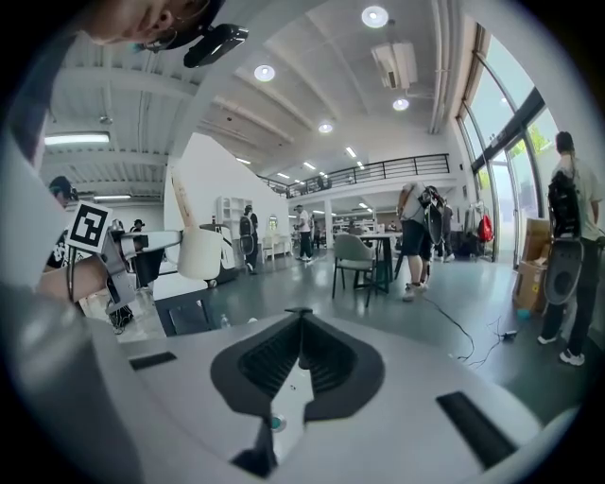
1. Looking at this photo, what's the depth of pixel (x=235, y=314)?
around 1.38 m
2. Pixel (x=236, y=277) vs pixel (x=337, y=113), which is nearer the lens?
pixel (x=236, y=277)
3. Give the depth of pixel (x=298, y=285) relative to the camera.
around 2.22 m
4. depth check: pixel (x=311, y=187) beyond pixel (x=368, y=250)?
yes
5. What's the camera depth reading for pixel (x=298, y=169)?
around 8.47 m
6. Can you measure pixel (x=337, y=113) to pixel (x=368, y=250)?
around 6.79 m
